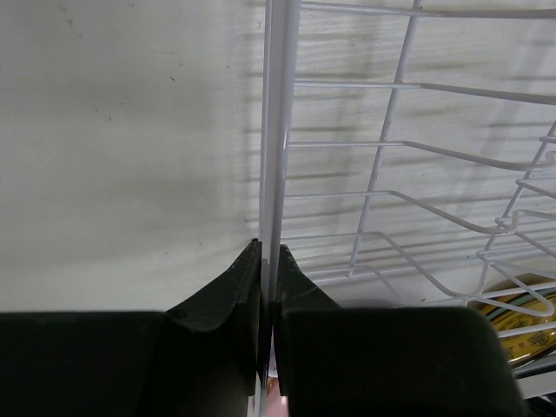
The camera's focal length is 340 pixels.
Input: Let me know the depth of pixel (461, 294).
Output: 13.0 in
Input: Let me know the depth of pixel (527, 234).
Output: 11.7 in
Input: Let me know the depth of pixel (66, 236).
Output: 7.7 in
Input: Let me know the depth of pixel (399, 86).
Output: 7.2 in
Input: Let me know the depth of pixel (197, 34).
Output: 5.8 in
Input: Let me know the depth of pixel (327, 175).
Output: 8.4 in
